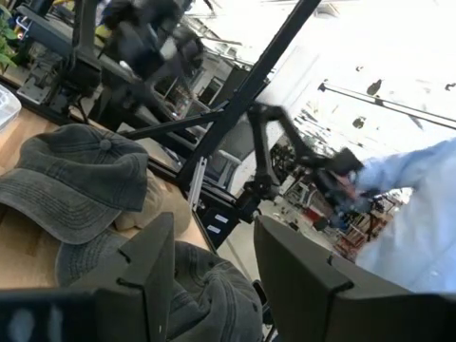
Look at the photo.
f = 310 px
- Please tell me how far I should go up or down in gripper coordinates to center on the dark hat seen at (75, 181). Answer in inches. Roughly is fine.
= down by 3
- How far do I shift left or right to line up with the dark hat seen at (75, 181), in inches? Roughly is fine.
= left by 5
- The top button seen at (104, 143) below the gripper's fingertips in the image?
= no
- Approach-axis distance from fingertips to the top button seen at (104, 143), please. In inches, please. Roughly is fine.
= 11
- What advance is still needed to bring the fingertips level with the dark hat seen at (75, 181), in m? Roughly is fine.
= 0.22
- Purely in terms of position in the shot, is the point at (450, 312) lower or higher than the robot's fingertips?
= lower
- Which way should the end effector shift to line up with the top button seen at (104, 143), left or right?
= left
